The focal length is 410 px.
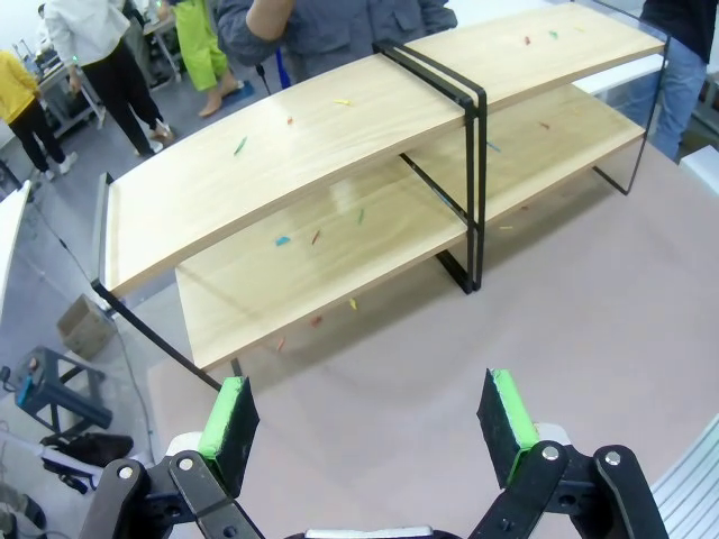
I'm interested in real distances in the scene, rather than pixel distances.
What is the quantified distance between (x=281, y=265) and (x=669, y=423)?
0.618 metres

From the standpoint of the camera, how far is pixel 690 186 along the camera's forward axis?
66.5 cm

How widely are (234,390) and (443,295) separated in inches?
22.05

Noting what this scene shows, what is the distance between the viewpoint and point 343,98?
43.6cm

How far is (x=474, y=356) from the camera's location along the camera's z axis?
1.922 feet

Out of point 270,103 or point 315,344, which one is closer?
point 270,103

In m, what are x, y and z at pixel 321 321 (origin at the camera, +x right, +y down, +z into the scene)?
(-0.063, 0.077, 0.673)

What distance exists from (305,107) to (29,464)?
2.265m

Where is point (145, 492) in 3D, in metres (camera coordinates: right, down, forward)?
(-0.053, 0.054, 0.081)

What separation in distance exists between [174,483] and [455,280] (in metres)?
0.619

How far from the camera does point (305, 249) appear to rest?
557 mm

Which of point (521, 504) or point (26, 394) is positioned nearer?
point (521, 504)

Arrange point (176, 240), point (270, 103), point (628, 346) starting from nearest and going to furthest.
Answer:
point (176, 240)
point (270, 103)
point (628, 346)

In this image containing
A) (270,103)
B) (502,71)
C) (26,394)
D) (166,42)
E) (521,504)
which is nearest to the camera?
(521,504)

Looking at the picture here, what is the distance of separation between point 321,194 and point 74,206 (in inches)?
124.29

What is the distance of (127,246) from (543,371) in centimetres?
56.4

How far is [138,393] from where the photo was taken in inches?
64.34

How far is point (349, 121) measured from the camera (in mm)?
403

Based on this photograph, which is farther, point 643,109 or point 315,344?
point 643,109

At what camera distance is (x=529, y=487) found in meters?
0.078

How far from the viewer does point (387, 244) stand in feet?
1.756

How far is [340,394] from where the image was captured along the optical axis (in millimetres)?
594

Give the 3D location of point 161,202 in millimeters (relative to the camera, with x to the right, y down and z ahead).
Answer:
(-213, -78, 399)
